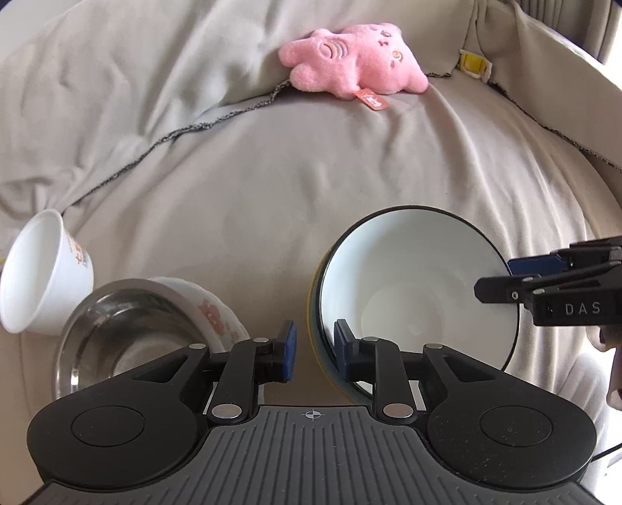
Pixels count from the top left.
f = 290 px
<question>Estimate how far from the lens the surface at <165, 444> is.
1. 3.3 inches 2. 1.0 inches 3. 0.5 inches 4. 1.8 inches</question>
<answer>4. 1.8 inches</answer>
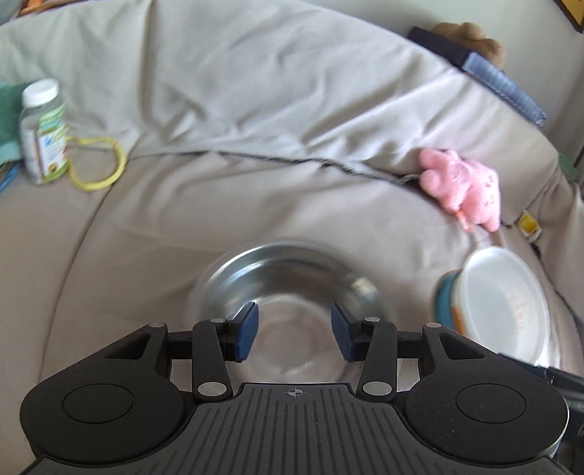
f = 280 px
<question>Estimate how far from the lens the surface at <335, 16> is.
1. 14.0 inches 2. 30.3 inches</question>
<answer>1. 14.0 inches</answer>
